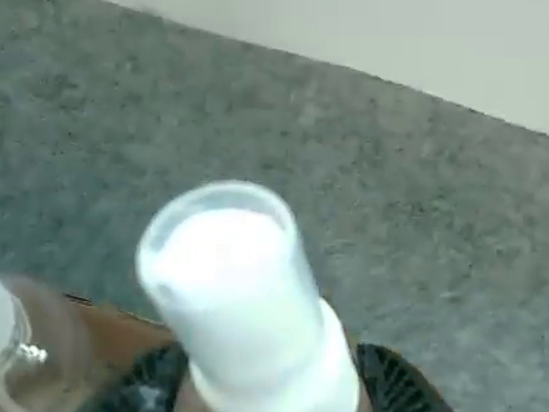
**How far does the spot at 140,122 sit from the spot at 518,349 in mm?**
189

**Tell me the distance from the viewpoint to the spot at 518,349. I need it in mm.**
222

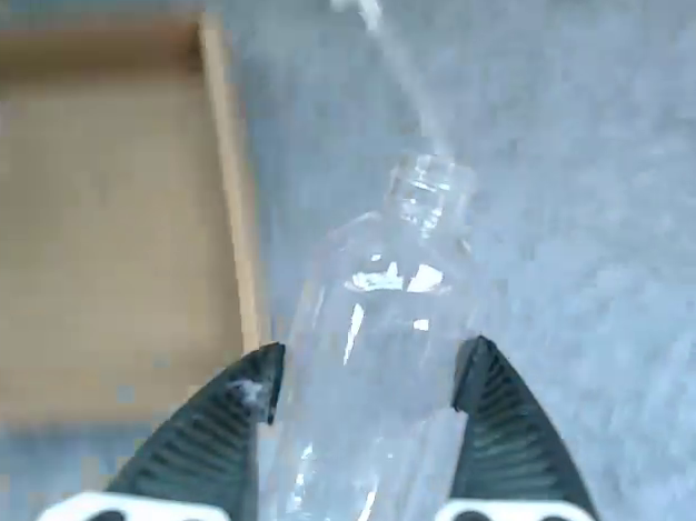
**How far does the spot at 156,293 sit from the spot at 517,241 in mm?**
165

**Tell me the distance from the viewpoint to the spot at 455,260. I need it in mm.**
222

